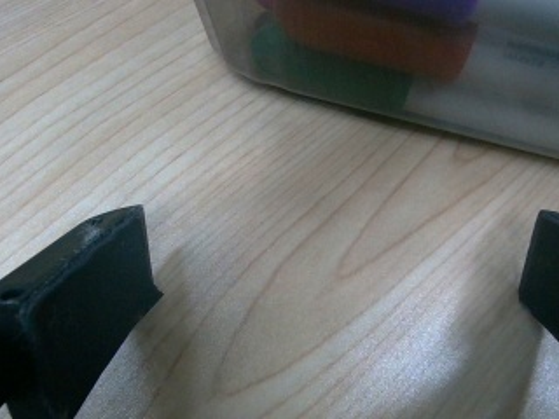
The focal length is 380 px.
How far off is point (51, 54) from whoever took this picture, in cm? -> 13.5 centimeters
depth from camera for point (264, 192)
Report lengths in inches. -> 4.4 inches
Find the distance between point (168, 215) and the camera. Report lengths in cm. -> 10.8 centimeters
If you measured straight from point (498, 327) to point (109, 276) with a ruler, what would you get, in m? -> 0.092 meters
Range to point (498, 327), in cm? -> 9.3 centimeters
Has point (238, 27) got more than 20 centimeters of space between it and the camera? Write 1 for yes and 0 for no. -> 0
